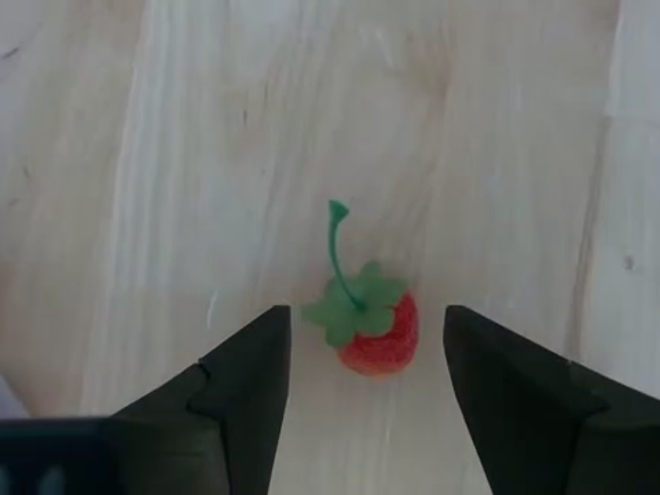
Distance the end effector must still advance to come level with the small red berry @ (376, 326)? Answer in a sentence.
The gripper's remaining advance to be level with the small red berry @ (376, 326) is 8 millimeters.

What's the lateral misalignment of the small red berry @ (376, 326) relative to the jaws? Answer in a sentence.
I need to move sideways to line up with the small red berry @ (376, 326), and the move is 2 millimeters to the right.

